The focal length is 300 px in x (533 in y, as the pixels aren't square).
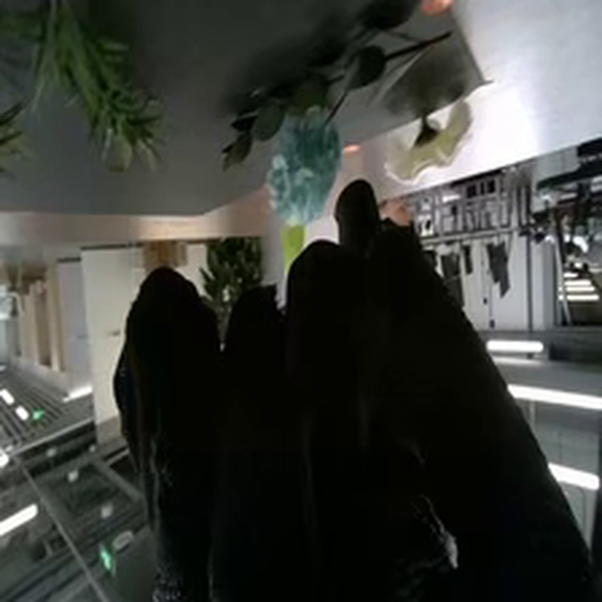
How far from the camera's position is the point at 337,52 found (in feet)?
0.38

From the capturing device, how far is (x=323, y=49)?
113 millimetres

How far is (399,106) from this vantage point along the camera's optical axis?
0.513 ft

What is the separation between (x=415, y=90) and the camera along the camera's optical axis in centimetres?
14.3

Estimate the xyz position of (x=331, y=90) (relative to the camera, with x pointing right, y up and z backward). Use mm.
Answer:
(11, 49, -126)

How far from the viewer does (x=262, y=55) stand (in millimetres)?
112

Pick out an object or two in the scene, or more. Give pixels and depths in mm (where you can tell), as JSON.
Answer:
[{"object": "pale bloom", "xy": [431, 141]}, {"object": "blue-green flower", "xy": [305, 165]}, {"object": "dark leafy twig", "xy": [337, 95], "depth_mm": 127}]

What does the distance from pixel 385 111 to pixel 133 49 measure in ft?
0.38

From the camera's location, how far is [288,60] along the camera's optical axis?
0.12 metres

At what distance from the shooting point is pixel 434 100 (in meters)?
0.16

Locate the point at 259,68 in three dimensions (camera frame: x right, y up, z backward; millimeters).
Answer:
(-18, 51, -119)

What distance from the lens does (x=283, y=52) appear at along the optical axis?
0.11 meters
